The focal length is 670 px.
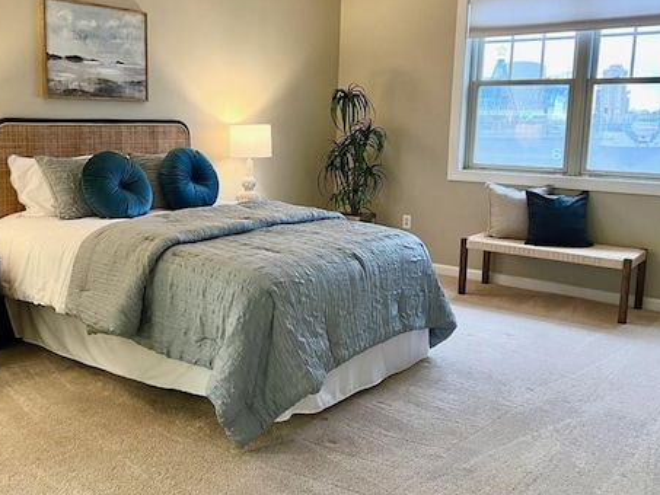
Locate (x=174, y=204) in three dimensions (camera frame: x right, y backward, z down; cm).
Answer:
(-95, -399, -26)

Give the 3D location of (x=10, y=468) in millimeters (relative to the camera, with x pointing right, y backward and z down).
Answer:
(-1167, -2400, 807)

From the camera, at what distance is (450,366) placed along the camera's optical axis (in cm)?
363

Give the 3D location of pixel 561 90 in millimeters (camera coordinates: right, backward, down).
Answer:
(1758, -5182, -1198)

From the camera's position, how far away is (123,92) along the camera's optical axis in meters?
4.24

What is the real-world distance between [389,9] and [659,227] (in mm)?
2767

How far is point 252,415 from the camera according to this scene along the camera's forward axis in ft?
8.58

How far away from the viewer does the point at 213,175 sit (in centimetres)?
428

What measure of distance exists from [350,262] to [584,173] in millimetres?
2826

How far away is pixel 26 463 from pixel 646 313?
161 inches

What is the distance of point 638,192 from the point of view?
192 inches

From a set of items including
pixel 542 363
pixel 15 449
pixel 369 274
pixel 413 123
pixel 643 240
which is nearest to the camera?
pixel 15 449

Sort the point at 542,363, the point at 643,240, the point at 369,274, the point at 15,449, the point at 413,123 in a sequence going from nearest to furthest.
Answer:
the point at 15,449 < the point at 369,274 < the point at 542,363 < the point at 643,240 < the point at 413,123

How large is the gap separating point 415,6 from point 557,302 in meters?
2.66

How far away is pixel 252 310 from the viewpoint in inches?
102

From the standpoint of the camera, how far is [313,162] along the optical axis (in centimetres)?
605

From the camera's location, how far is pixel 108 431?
8.94ft

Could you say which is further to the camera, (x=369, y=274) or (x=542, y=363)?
(x=542, y=363)

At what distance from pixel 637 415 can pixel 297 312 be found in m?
1.63

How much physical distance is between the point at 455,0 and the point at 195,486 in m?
4.43

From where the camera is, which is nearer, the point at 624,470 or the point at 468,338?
the point at 624,470

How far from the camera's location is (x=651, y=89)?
4826 millimetres

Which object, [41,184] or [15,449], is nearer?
[15,449]
